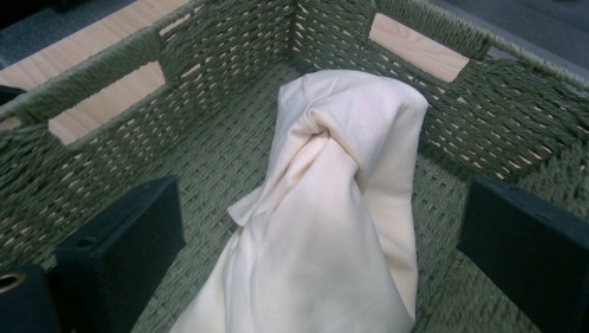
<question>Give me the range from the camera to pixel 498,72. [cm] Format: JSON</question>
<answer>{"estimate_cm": 20.6}</answer>
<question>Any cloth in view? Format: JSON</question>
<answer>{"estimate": true}</answer>
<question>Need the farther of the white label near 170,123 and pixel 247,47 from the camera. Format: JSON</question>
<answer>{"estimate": null}</answer>
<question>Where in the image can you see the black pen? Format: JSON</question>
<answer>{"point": null}</answer>
